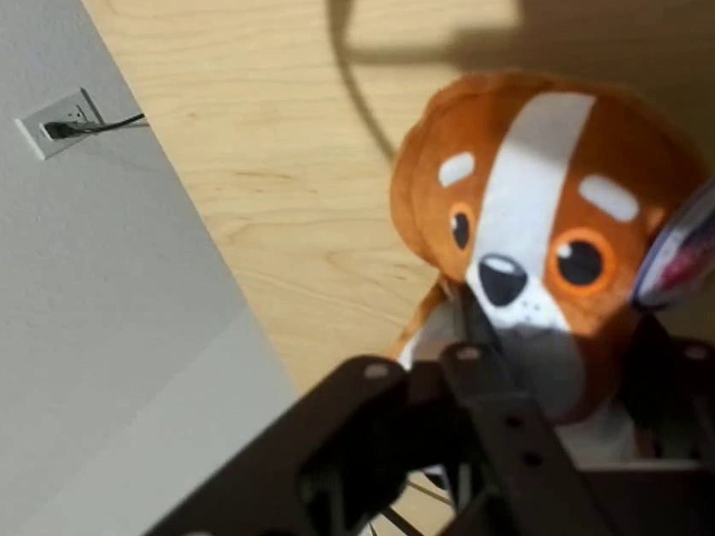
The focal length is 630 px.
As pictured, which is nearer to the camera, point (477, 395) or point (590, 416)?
point (477, 395)

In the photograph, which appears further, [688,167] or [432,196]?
[432,196]

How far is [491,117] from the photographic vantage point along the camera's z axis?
13.5 cm

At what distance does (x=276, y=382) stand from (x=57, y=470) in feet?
1.272

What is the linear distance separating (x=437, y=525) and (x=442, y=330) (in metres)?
0.315

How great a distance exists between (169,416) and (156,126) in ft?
3.272

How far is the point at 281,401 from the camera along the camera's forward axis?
1173mm

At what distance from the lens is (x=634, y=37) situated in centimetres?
15.8

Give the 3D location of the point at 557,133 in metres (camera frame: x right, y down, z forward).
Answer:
(0.041, -0.028, 0.125)

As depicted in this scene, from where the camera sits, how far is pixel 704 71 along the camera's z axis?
15.3 centimetres

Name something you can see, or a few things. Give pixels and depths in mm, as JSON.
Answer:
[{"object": "round paper tag", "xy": [704, 237], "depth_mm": 121}, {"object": "small plush dog", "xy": [534, 169], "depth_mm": 126}]

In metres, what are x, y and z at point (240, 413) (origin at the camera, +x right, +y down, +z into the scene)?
(-0.209, 0.265, 1.177)

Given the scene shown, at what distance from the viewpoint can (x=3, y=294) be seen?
3.492ft

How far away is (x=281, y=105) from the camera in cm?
25.6

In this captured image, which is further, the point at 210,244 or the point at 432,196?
the point at 210,244

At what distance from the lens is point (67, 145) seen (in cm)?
110.6

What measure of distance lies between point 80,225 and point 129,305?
0.171 meters

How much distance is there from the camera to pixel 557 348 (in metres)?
0.135
